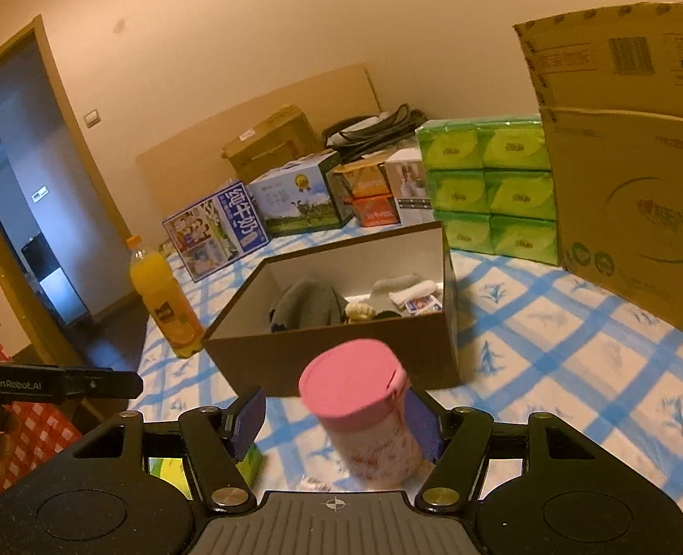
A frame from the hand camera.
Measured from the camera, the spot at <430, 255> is 59.2 centimeters away.
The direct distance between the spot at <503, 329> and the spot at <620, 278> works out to 20.2 centimeters.
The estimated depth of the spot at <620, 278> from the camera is 40.7 centimeters.
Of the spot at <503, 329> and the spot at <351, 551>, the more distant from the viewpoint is the spot at <503, 329>.
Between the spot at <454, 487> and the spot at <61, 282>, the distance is 359.4 centimeters.
